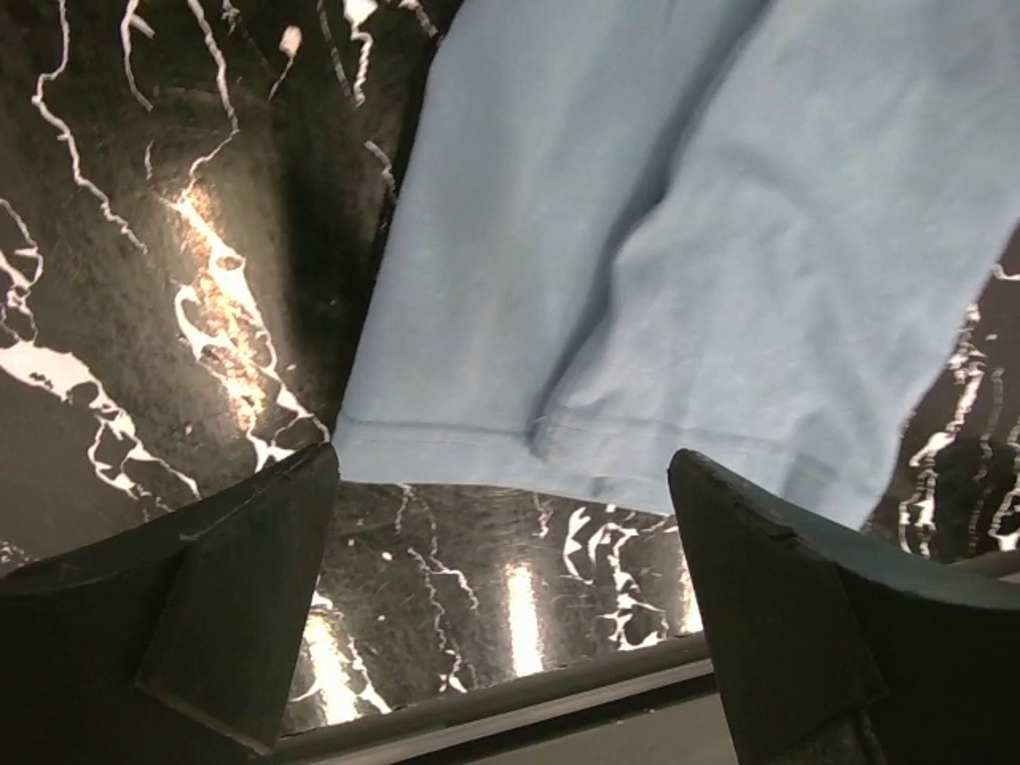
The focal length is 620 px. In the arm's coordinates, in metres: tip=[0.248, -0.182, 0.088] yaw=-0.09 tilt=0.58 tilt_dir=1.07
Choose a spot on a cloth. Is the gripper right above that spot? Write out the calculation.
Cloth: at (710, 227)
Going straight down, the gripper lands at: (458, 384)
Offset right in the image ≈ 0.089 m
Offset up in the image ≈ 0.050 m
Image right, in the arm's axes = (cos(yaw), sin(yaw)) = (cos(-0.09), sin(-0.09)) = (0.996, -0.090)
Image up, in the arm's axes = (-sin(yaw), cos(yaw)) = (0.090, 0.996)
Move = offset right × image right + offset up × image up = 0.089 × (0.996, -0.090) + 0.050 × (0.090, 0.996) = (0.093, 0.042) m
Target = tip + move = (0.248, -0.182) + (0.093, 0.042) = (0.341, -0.140) m
Distance to move = √(0.093² + 0.042²) = 0.102 m
Lined up (within 0.02 m)? 0.102 ≥ 0.02, so no
